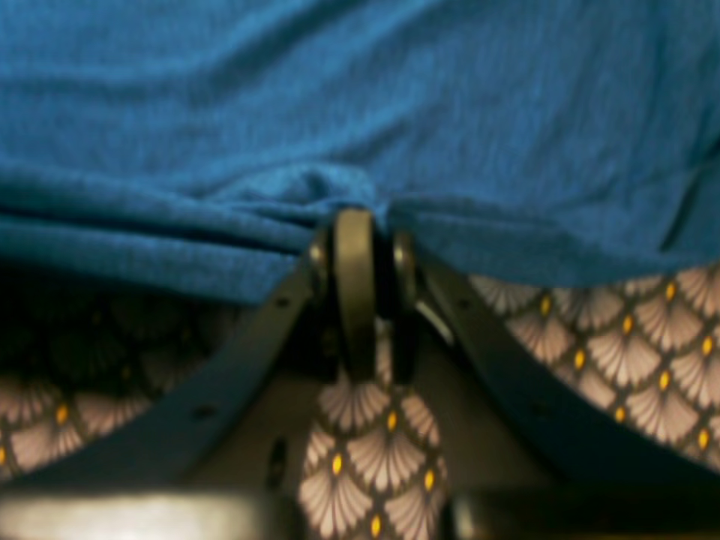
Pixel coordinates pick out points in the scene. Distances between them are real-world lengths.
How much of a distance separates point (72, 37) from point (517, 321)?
0.255 metres

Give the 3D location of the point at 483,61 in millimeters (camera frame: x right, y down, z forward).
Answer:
(63, -106, 207)

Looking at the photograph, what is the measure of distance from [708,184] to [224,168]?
23.0cm

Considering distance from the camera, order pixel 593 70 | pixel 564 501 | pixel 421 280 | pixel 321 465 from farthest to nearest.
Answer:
pixel 593 70 > pixel 321 465 > pixel 421 280 > pixel 564 501

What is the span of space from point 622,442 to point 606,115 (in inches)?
7.75

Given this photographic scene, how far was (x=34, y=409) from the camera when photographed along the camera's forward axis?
0.176 m

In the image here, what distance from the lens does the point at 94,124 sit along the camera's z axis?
0.198 m

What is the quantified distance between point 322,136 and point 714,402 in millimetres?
216

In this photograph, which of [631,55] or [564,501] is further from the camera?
[631,55]

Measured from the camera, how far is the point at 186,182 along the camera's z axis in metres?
0.190

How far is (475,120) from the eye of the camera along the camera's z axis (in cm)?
20.0

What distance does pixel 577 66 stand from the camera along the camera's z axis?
0.665 ft

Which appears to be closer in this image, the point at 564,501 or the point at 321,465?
the point at 564,501

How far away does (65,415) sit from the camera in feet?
0.576

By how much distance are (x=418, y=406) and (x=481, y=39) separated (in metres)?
0.184

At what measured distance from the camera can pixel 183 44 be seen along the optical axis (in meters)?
0.207

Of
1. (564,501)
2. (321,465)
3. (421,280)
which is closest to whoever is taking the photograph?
(564,501)

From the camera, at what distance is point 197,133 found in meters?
0.197

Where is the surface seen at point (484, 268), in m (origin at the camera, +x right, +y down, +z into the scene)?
(0.047, -0.001, 0.154)

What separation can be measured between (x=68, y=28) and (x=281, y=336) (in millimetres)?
230

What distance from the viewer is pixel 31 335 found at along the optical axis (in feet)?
0.599

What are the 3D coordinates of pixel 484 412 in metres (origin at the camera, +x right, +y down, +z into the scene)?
(0.019, 0.022, 0.063)
